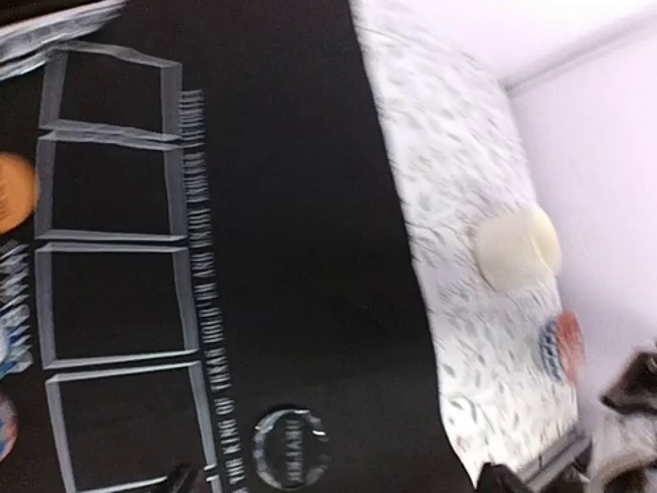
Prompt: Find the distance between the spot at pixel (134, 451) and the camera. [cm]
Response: ~23.4 centimetres

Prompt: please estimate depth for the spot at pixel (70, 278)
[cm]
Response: ~24.1 centimetres

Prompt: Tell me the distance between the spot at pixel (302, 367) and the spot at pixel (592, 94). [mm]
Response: ~799 millimetres

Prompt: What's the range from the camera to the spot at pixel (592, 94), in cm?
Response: ~76.2 centimetres

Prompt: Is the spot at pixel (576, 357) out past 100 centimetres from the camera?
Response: no

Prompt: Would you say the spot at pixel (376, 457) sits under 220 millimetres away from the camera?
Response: no

